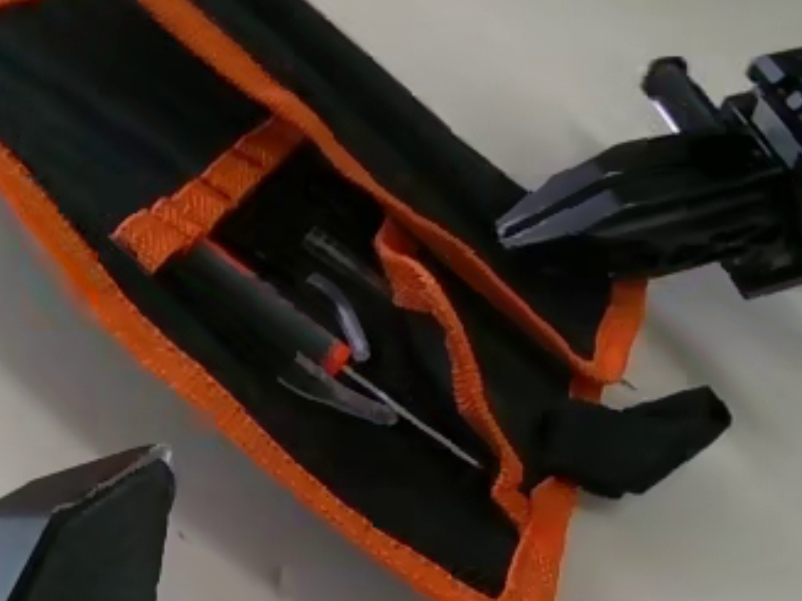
**To move the tool roll closer to the middle of the picture, which way would it have to go, right or left?**
right

**Which side of the tool roll do I nudge, left or right, so it ends up farther from the middle of the image?**
right

